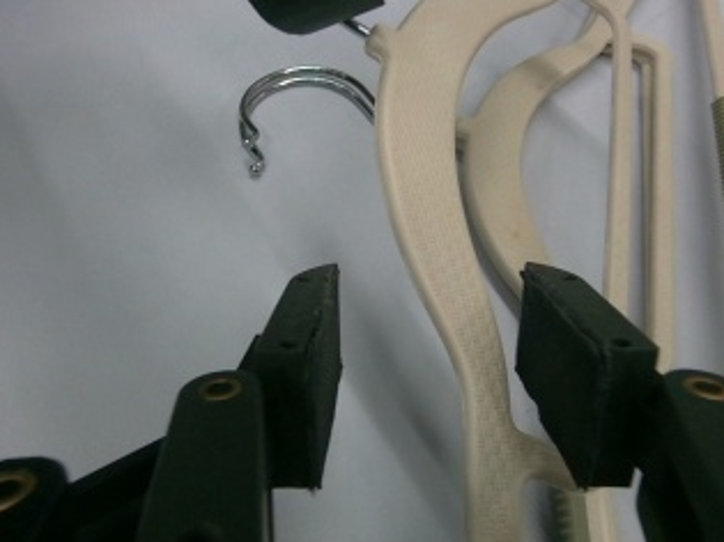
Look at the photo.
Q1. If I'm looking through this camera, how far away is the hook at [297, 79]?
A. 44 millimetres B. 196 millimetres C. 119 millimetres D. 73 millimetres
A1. B.

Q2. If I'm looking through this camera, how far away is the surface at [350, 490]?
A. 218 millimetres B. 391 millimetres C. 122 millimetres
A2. C.

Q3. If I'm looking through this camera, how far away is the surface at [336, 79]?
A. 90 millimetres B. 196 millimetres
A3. B.

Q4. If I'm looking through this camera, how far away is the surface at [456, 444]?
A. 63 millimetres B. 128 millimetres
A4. B.

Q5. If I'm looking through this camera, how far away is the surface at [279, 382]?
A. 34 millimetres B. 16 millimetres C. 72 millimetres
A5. C.

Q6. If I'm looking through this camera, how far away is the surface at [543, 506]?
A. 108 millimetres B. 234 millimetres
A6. A.

